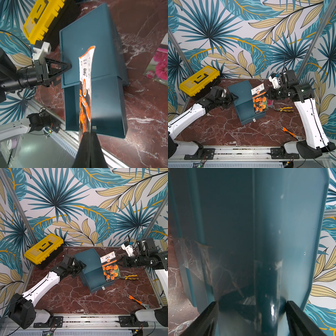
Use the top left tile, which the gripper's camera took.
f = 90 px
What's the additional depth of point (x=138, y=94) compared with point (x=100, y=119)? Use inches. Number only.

3.2

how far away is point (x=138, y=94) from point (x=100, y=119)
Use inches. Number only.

8.0

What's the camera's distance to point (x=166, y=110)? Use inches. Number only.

13.0

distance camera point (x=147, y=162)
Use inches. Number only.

13.7

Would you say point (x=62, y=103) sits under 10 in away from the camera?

No

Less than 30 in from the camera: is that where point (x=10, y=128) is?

Yes

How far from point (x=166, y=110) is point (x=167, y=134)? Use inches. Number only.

3.1

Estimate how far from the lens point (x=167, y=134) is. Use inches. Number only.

12.8

